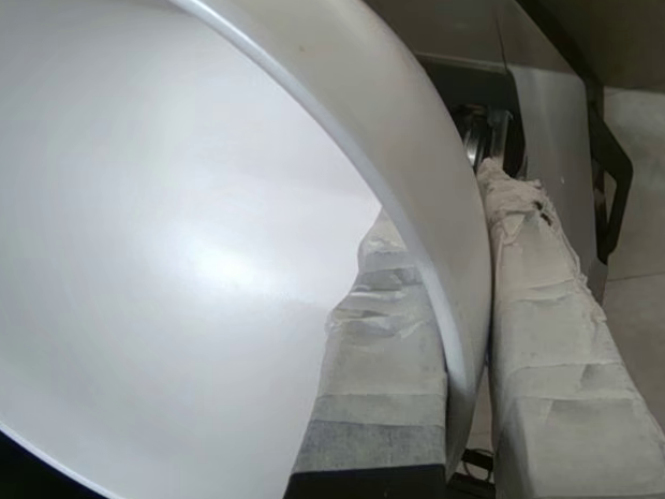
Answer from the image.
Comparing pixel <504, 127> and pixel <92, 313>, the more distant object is pixel <504, 127>.
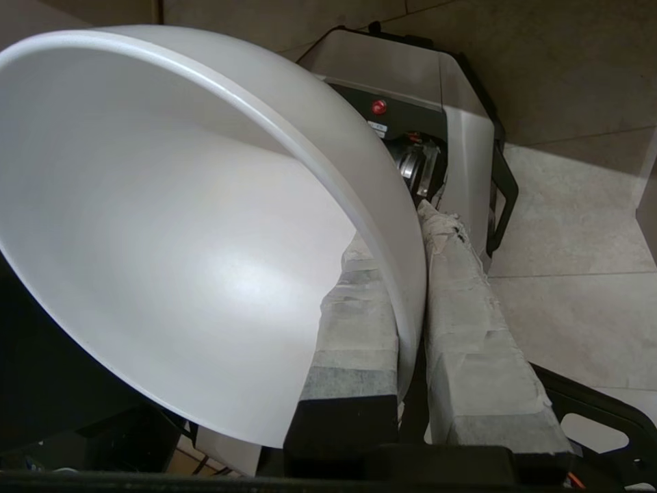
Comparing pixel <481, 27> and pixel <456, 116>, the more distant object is pixel <481, 27>.
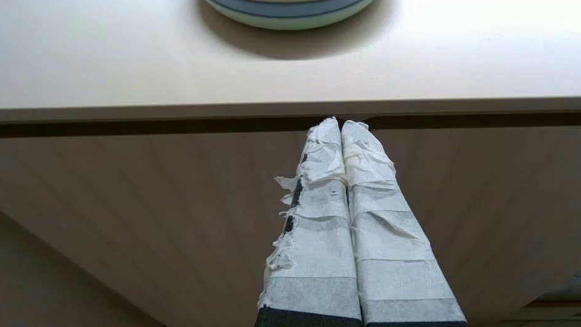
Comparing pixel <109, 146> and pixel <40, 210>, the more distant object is pixel <40, 210>.
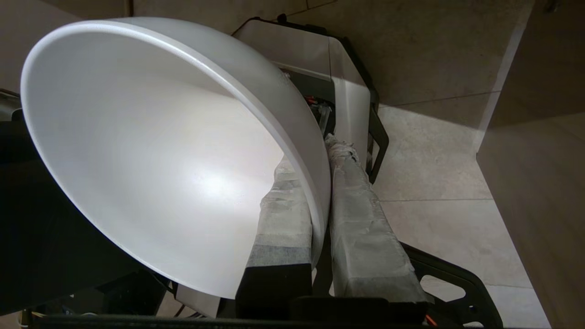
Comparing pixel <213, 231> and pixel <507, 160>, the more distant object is pixel <507, 160>.
